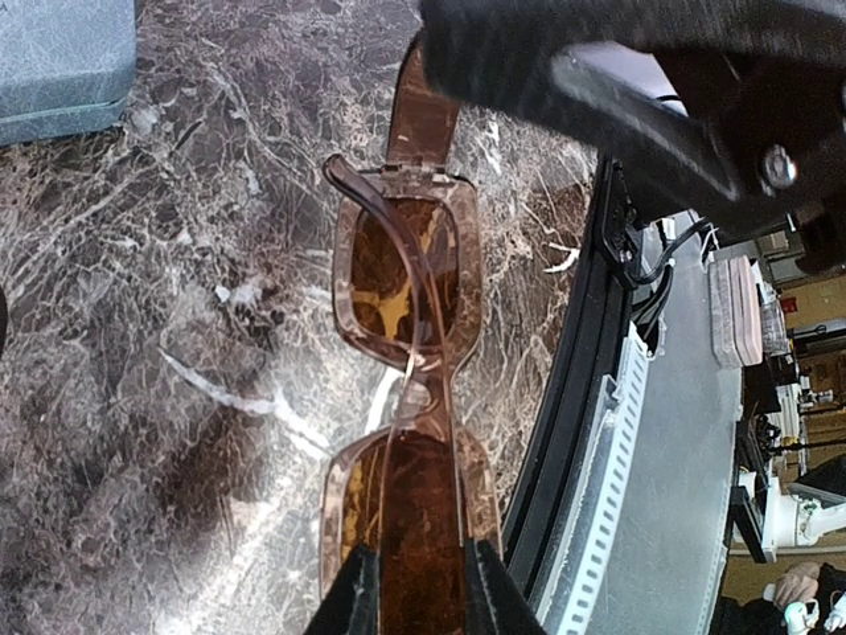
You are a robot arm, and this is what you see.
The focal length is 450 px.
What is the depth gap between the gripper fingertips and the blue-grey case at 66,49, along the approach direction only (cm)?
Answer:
The blue-grey case at 66,49: 5.6 cm.
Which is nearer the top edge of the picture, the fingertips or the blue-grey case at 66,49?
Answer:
The blue-grey case at 66,49 is nearer the top of the picture than the fingertips.
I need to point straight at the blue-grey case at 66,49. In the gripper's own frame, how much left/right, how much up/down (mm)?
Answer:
The gripper should go 109 mm left and 125 mm up.
